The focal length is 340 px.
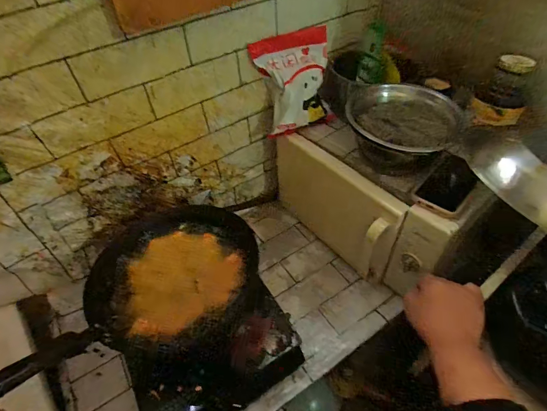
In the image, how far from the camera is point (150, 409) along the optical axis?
557 millimetres

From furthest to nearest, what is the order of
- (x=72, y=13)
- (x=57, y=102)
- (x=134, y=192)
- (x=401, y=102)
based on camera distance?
(x=134, y=192) → (x=401, y=102) → (x=57, y=102) → (x=72, y=13)

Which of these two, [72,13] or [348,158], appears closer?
[72,13]

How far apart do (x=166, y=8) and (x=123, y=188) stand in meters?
0.35

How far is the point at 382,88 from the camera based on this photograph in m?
0.65

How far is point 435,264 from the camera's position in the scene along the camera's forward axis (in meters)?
0.60

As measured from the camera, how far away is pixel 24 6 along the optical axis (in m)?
0.46

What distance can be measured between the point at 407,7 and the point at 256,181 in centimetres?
53.6

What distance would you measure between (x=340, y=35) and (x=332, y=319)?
640 mm

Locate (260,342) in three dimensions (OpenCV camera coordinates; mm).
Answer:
(-24, 256, 627)

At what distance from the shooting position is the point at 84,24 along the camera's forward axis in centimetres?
51.2

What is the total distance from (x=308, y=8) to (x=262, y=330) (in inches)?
25.47

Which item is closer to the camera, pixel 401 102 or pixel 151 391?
pixel 151 391

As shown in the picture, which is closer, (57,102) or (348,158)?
(57,102)

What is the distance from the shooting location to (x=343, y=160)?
69.5 centimetres

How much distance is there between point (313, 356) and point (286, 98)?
1.750 ft

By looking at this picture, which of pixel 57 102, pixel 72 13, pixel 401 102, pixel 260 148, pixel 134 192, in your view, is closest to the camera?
pixel 72 13

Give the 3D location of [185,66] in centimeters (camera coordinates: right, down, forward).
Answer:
(-16.7, -26.4, 63.9)

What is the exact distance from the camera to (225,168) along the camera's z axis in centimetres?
83.7

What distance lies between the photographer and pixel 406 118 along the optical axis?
0.62 m

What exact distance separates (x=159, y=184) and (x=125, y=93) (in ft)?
0.70

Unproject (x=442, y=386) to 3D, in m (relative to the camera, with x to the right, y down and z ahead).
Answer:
(0.209, 0.225, 0.417)

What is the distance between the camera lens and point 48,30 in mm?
495
